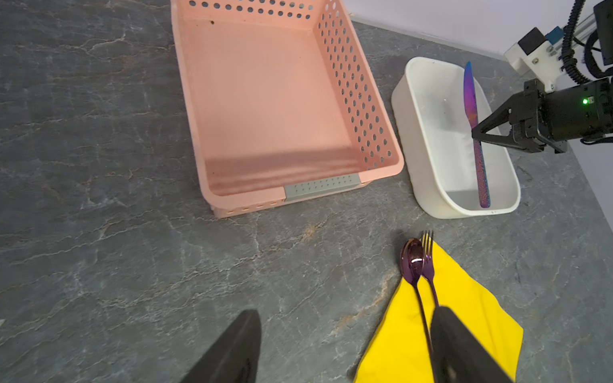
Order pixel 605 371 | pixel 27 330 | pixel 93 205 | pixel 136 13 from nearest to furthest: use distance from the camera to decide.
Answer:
pixel 27 330
pixel 93 205
pixel 136 13
pixel 605 371

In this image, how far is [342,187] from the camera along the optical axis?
26.6 centimetres

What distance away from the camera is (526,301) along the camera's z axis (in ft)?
1.270

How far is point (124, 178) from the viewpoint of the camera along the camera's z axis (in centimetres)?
29.8

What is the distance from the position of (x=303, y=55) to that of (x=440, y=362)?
1.356ft

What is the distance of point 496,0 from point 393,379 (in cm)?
67.5

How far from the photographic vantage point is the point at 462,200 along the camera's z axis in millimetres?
414

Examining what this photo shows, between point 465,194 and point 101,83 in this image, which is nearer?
point 101,83

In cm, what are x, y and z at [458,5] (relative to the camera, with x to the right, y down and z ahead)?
(31.8, -36.4, 50.5)

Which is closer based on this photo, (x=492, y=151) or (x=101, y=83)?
(x=101, y=83)

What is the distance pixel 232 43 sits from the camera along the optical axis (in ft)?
1.253

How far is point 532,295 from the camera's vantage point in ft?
1.290

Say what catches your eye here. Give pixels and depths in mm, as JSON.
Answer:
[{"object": "white tub", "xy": [421, 168], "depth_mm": 357}, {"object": "knife", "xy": [468, 93], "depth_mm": 380}]

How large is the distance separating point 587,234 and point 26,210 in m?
0.845

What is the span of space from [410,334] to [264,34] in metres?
0.431

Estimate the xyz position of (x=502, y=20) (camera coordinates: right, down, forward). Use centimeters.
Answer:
(45.1, -36.8, 54.3)

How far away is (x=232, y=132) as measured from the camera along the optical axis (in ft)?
1.118

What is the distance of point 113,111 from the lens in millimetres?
316
